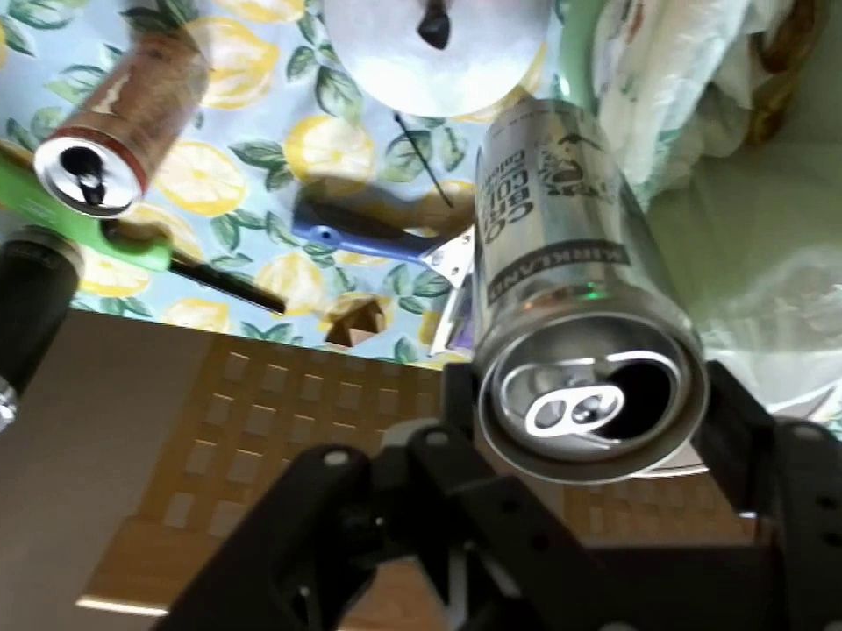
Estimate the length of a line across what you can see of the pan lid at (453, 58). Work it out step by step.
Physical span ≈ 13.9 cm
Endpoints: (338, 58), (533, 58)
Span in the image = 533 - 338 = 195 px
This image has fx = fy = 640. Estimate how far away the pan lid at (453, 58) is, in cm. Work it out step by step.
Depth = focal length · physical span / span in the image = 640 · 13.9 / 195 = 45.6 cm
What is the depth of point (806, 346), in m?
0.36
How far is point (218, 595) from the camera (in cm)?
8.4
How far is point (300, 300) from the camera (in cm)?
65.5
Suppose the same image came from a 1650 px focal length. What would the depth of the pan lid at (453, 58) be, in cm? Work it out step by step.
Depth = focal length · physical span / span in the image = 1650 · 13.9 / 195 = 117.6 cm
